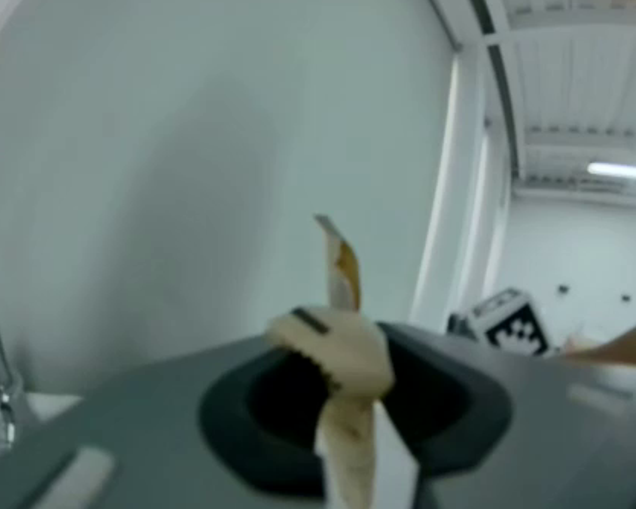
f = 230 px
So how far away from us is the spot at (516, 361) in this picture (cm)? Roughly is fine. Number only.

6

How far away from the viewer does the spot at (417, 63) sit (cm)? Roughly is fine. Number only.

74

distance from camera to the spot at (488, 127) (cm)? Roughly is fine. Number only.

165

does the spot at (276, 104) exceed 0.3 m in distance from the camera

yes

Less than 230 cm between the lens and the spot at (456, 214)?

yes

